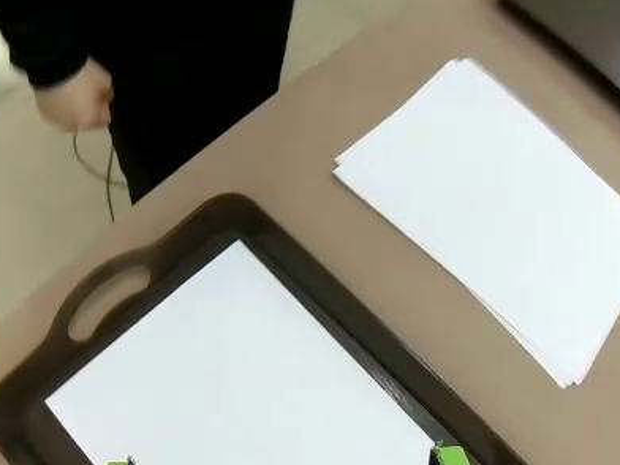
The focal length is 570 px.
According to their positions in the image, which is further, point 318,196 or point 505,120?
point 505,120

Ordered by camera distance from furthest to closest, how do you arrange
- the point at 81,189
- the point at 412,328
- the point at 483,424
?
the point at 81,189 → the point at 412,328 → the point at 483,424

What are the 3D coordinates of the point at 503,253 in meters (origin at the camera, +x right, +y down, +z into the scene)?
(0.181, 0.016, 0.513)

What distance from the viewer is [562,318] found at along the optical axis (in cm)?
49.3

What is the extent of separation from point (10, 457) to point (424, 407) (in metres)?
0.335

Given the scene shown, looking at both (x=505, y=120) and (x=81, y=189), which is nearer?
(x=505, y=120)

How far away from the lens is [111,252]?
0.465 m

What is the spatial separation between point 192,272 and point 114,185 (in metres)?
1.107

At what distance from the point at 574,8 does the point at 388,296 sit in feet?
1.648

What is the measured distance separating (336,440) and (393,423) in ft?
0.160

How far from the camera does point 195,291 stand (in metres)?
0.462

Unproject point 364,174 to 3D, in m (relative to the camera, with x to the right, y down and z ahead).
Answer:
(0.051, -0.054, 0.529)

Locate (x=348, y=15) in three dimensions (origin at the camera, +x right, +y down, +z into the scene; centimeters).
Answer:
(13.6, -72.6, 181.1)

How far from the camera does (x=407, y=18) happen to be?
2.066 ft

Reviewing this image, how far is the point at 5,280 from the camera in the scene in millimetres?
1342

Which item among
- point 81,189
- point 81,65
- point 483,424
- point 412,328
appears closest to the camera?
point 483,424

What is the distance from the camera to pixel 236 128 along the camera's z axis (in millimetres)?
537

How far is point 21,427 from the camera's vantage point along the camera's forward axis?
1.302 ft

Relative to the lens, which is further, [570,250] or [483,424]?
[570,250]

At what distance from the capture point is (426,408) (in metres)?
0.442

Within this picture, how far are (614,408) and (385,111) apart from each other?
1.190 ft

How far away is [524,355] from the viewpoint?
1.555 feet

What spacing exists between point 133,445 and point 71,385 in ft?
0.234
